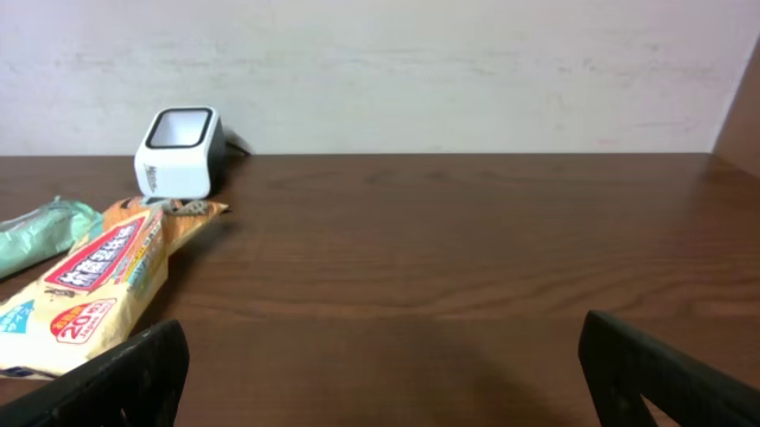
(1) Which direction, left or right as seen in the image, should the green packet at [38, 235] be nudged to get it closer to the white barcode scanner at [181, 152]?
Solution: Right.
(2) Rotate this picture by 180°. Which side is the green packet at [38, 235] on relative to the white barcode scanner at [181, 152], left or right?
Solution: Right.
